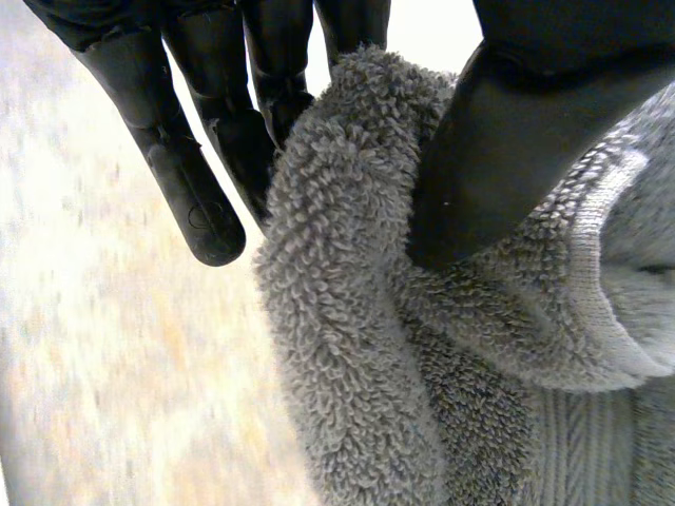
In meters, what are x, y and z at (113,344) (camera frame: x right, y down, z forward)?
(-0.289, 0.113, 0.527)

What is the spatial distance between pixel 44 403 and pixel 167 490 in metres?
0.187

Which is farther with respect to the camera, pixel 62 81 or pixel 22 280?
pixel 62 81

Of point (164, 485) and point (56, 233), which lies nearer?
point (164, 485)

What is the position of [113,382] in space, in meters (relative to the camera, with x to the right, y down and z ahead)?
(-0.279, 0.156, 0.510)

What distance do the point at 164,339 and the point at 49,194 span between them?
0.969ft

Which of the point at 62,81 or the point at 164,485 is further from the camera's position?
the point at 62,81

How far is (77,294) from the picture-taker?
551 millimetres

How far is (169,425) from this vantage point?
493 millimetres

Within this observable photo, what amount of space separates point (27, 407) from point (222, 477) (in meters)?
0.253

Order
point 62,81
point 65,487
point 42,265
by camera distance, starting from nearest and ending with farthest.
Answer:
point 65,487, point 42,265, point 62,81

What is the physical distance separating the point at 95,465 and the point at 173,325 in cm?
17.8

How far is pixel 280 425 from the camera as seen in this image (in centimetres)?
49.5

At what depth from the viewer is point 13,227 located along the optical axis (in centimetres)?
58.6

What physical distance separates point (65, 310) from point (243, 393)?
264 millimetres

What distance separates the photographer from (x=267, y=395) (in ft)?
1.667

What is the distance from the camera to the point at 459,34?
75.8 cm

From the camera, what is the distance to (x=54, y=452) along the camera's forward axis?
47.8cm

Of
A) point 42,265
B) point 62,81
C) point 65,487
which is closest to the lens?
point 65,487

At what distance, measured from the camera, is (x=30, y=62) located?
0.703 meters

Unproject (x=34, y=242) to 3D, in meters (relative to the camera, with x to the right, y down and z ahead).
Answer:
(-0.428, -0.019, 0.577)

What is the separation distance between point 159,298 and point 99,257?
0.110m

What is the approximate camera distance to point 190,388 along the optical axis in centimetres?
50.9
